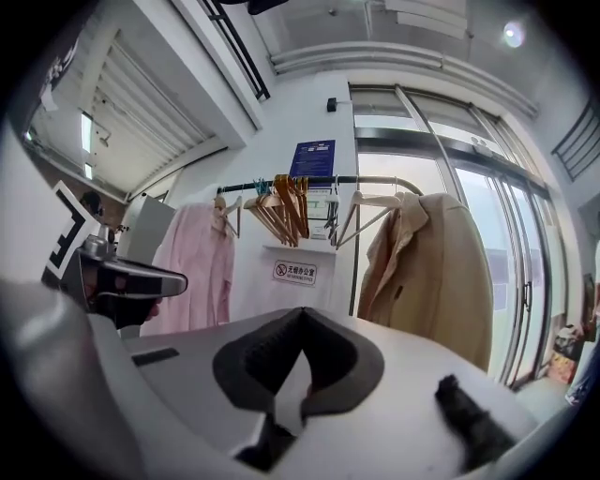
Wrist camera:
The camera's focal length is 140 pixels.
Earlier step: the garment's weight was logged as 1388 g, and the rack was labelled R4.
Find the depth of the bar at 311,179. 497 mm
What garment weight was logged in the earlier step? 1388 g
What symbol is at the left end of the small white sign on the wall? A no-smoking symbol
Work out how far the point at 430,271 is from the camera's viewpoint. 195 mm
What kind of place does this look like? An indoor room with tall glass doors
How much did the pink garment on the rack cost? The photo doesn't show a price, so I can't tell what the pink garment cost.
